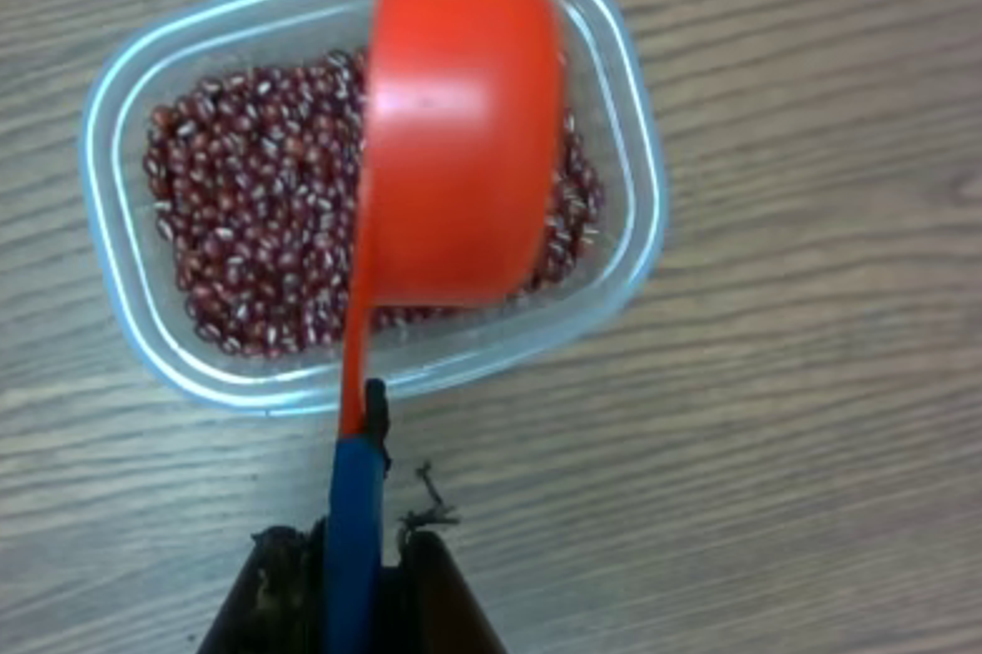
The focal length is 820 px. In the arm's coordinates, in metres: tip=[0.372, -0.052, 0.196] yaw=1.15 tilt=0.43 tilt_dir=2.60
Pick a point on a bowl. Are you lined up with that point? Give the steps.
Bowl: pixel (296, 13)
Spot straight below the gripper: (375, 573)
Offset right in the image ≈ -0.016 m
Offset up in the image ≈ 0.108 m
Image right, in the arm's axes = (cos(yaw), sin(yaw)) = (cos(1.15), sin(1.15)) = (0.408, 0.913)
Image up, in the arm's axes = (-sin(yaw), cos(yaw)) = (-0.913, 0.408)
Move = offset right × image right + offset up × image up = -0.016 × (0.408, 0.913) + 0.108 × (-0.913, 0.408) = (-0.105, 0.029) m
New position = tip + move = (0.372, -0.052) + (-0.105, 0.029) = (0.267, -0.023) m
Length of the move = √((-0.105)² + 0.029²) = 0.109 m
Lined up (within 0.02 m)? 0.109 ≥ 0.02, so no
